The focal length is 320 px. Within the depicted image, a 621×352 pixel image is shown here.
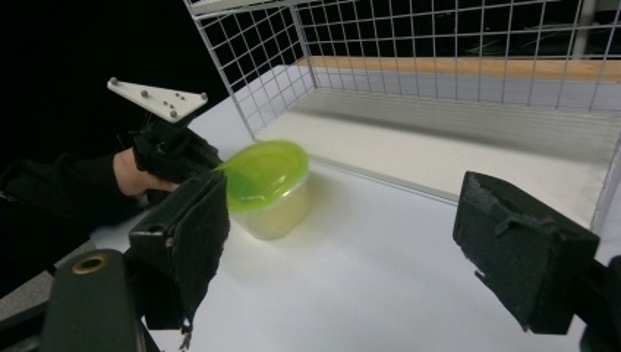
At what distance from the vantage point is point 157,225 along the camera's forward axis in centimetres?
6.5

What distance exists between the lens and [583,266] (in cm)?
6.1

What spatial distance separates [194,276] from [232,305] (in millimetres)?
226

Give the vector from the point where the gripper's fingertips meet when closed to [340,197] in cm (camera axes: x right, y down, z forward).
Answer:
(2.4, 1.7, 23.0)

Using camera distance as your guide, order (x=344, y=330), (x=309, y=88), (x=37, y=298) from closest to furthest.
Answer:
(x=344, y=330)
(x=309, y=88)
(x=37, y=298)

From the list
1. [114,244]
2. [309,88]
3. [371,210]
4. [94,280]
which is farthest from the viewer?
[309,88]

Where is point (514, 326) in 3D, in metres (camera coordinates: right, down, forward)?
(0.132, 0.097, 0.203)

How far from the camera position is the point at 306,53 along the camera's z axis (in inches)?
21.33

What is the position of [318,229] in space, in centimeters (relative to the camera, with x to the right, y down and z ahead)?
(0.9, 5.3, 31.6)

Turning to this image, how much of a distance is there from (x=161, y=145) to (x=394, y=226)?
253 mm

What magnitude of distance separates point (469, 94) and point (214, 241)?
42.0 cm

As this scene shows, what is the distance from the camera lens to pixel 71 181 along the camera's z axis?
350 mm

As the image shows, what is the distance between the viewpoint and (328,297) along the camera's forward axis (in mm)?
257

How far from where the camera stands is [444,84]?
45.0 cm

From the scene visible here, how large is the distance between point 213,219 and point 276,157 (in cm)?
27.2

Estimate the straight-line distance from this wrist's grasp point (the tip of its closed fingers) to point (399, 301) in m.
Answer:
0.163

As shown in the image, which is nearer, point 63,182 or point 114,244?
point 63,182

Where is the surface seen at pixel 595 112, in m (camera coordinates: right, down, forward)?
(0.280, -0.062, 0.310)

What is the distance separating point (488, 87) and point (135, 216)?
49.8 cm

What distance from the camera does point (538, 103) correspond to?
35.7cm

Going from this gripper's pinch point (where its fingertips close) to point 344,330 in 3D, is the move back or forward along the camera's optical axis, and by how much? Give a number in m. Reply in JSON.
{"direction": "forward", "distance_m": 0.120}

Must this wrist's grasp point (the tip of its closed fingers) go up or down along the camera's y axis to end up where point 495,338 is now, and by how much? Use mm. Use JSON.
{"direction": "down", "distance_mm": 97}

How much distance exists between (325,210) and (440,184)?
0.376 ft

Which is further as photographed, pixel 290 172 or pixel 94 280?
pixel 290 172

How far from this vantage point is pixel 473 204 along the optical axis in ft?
0.277

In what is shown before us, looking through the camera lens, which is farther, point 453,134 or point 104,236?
point 104,236

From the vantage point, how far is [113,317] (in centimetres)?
4.9
